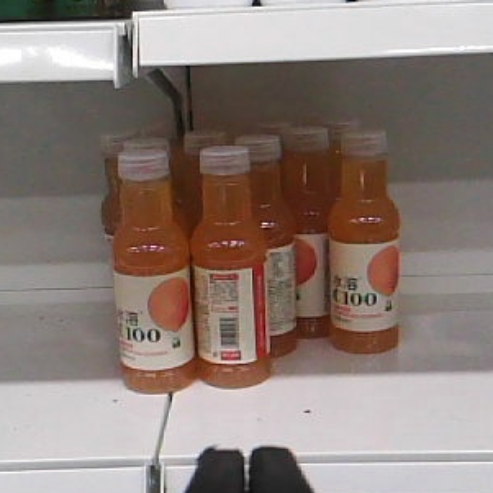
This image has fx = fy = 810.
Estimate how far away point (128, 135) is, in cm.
77.8
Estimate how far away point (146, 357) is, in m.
0.666
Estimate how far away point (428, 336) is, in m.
0.772
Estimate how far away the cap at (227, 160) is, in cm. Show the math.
True size ≈ 3.7 cm
Edges: (200, 160), (248, 160)
Size in pixels = 248 - 200 = 48 px
Depth = focal length * true size / size in pixels = 810 * 3.7 / 48 = 62.4 cm
